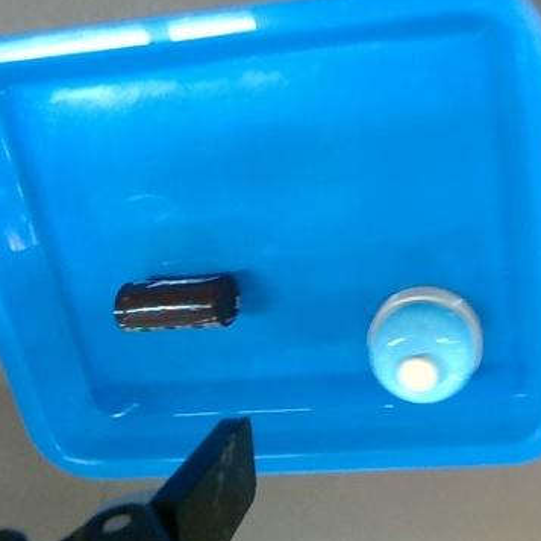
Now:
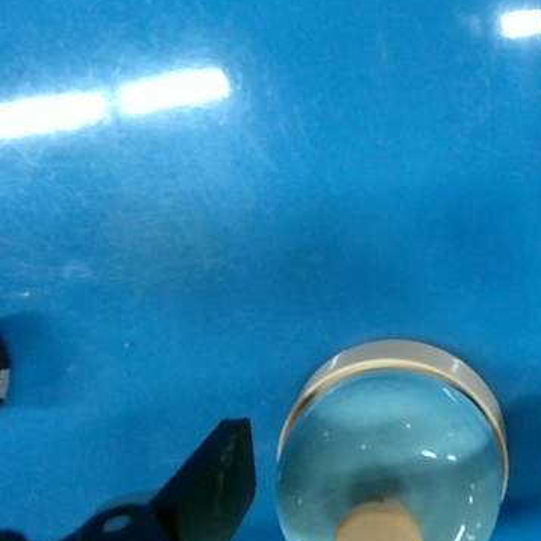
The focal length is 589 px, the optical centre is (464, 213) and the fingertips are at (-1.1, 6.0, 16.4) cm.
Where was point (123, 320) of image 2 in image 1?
[294, 273]
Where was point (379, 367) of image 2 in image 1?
[420, 300]
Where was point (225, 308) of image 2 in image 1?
[344, 268]
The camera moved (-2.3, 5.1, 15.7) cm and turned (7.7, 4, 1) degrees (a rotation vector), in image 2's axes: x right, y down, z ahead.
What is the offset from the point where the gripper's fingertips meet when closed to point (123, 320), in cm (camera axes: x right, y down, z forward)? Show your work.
Match in image 1: (294, 273)
Lens distortion: small
With the camera's turn undone = (294, 273) rotated by (-7.7, -4, -1) degrees = (246, 361)
Parallax in x = 246 - 123 = 123 px
Pixels from centre = 246 - 464 = -218 px
Depth = (focal length · move right - pixels from centre · move ahead) / parallax = (589 · (-2.3) - (-218) · 15.7) / 123 = (-1354.7 - (-3422.6)) / 123 = 2067.9 / 123 = 16.8 cm
Right of the camera = (x - centre x) · depth / focal length = (123 - 464) · 16.8 / 589 = -9.7 cm
Down from the camera = (y - centre y) · depth / focal length = (320 - 213) · 16.8 / 589 = 3.1 cm
Offset = (right, down, depth) - fingertips = (-9.7, 3.1, 16.8) - (-1.1, 6.0, 16.4) = (-8.6, -2.9, 0.4) cm
Would closing now pinch that exact spot? no
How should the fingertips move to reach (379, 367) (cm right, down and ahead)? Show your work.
Match in image 1: (420, 300)
Lens distortion: small
With the camera's turn undone = (420, 300) rotated by (-7.7, -4, -1) degrees = (379, 385)
Parallax in y = 385 - 367 = 18 px
Pixels from centre = 385 - 213 = 172 px
Depth = (focal length · move down - pixels from centre · move ahead) / parallax = (589 · 5.1 - 172 · 15.7) / 18 = (3003.9 - 2700.4) / 18 = 303.5 / 18 = 16.9 cm
Right of the camera = (x - centre x) · depth / focal length = (379 - 464) · 16.9 / 589 = -2.4 cm
Down from the camera = (y - centre y) · depth / focal length = (367 - 213) · 16.9 / 589 = 4.4 cm
Offset = (right, down, depth) - fingertips = (-2.4, 4.4, 16.9) - (-1.1, 6.0, 16.4) = (-1.3, -1.6, 0.5) cm
Would closing now pinch that exact spot? maybe
